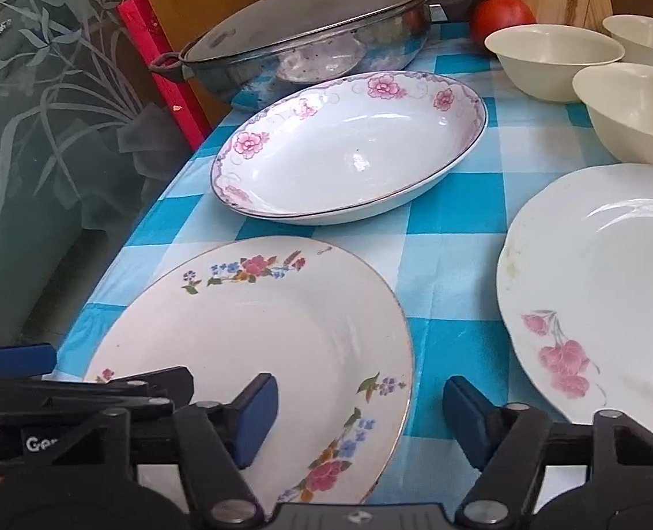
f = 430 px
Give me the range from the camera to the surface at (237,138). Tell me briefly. 30.3 cm.
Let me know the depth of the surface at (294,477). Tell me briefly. That's 14.9 cm.
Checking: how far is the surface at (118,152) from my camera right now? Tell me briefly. Close to 71.9 cm.
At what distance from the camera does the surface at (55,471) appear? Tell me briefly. The depth is 5.7 cm.
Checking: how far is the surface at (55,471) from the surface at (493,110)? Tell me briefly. Straight line: 33.6 cm.
